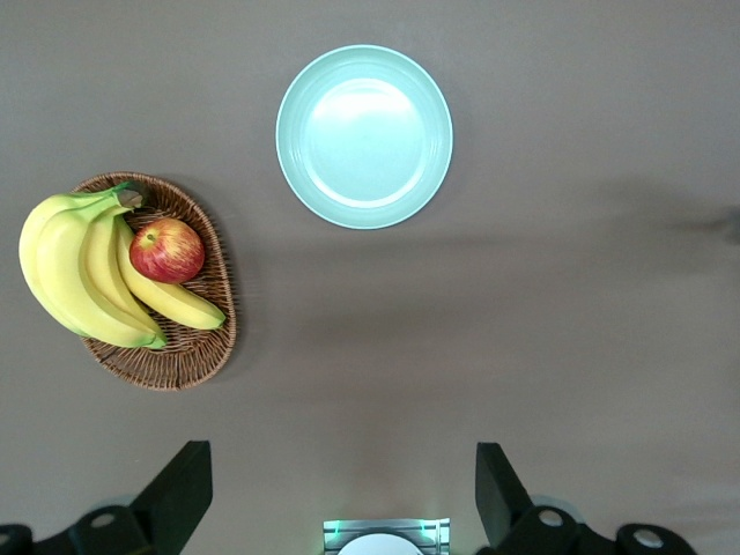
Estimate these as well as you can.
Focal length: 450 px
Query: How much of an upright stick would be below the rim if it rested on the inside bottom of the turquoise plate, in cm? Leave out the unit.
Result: 1.9
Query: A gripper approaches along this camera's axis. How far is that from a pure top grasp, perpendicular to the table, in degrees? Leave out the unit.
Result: 16
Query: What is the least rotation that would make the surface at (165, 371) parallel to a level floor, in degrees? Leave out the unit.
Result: 29
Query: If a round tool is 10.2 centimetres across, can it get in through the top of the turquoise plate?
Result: Yes
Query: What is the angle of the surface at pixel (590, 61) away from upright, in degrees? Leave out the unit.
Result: 90
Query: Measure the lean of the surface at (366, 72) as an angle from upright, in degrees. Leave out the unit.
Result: 75
